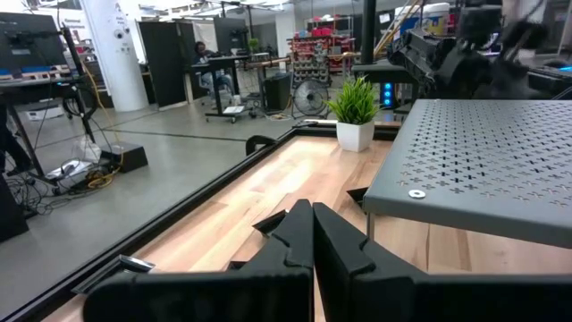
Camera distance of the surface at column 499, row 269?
Somewhere near 12.4 in.
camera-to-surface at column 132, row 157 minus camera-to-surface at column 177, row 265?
It's 100.0 in deeper.
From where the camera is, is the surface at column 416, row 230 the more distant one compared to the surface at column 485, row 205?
yes
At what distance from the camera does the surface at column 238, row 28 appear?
Roughly 163.9 in.
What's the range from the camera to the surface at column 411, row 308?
Estimated at 1.5 in.
